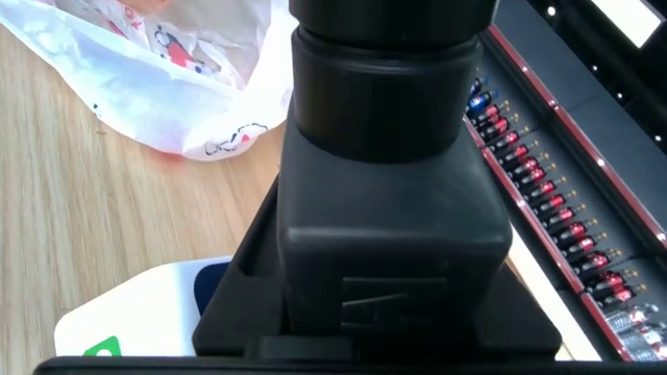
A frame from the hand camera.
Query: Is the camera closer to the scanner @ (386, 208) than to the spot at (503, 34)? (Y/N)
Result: Y
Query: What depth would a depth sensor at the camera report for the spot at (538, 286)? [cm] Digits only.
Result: 33
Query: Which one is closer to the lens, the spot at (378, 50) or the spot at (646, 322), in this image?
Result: spot at (378, 50)
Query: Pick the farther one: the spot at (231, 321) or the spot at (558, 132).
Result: spot at (558, 132)
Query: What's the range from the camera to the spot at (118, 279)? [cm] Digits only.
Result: 17
